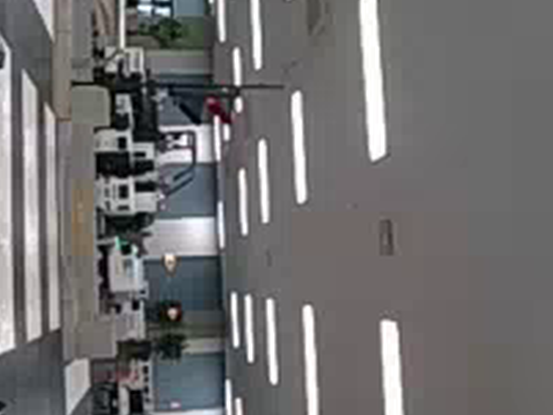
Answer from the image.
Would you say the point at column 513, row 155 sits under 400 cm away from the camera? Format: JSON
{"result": true}
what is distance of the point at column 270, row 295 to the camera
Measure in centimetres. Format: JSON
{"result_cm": 872.0}
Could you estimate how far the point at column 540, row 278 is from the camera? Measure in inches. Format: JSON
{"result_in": 103.8}
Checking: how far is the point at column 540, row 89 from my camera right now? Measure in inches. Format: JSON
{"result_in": 102.9}
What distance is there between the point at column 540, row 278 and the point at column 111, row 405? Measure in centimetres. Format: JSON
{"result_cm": 855.9}
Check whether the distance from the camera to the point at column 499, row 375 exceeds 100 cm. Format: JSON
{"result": true}
